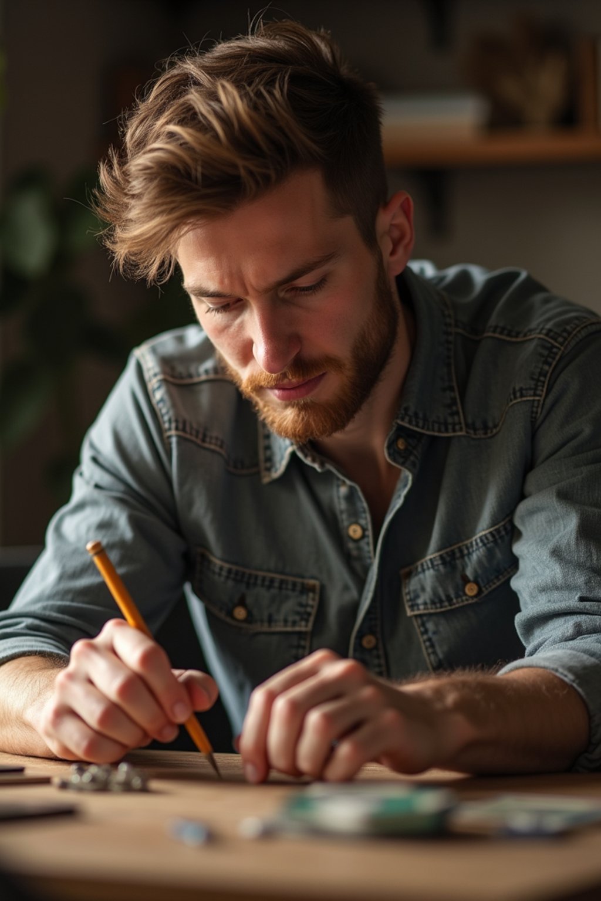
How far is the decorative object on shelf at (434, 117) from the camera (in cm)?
330.9
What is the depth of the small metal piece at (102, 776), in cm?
92.3
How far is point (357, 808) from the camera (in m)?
0.686
